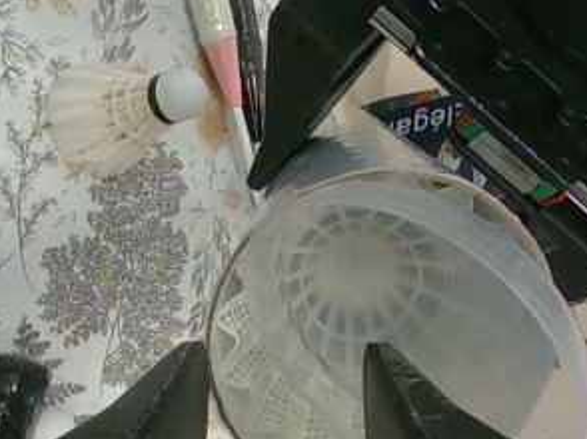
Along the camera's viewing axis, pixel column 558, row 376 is 0.15 metres out.
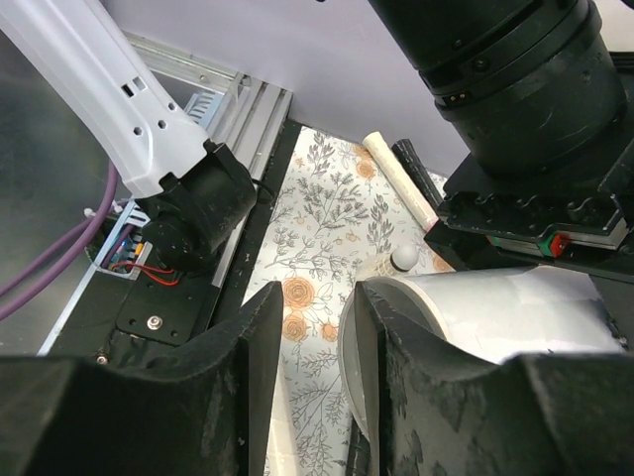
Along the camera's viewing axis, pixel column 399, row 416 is 0.08 metres out.
